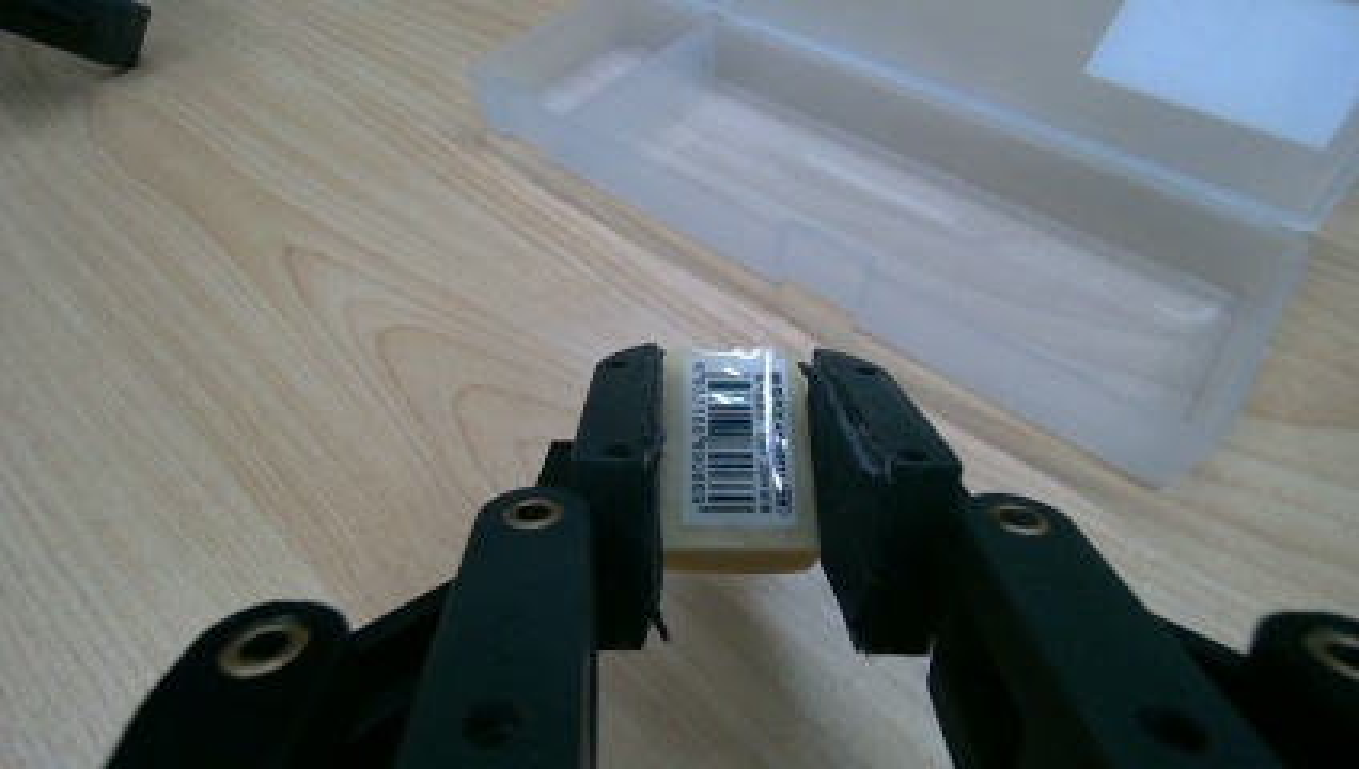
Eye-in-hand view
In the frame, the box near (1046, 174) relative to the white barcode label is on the right.
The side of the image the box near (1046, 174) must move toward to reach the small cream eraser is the left.
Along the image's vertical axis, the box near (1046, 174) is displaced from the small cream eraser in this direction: up.
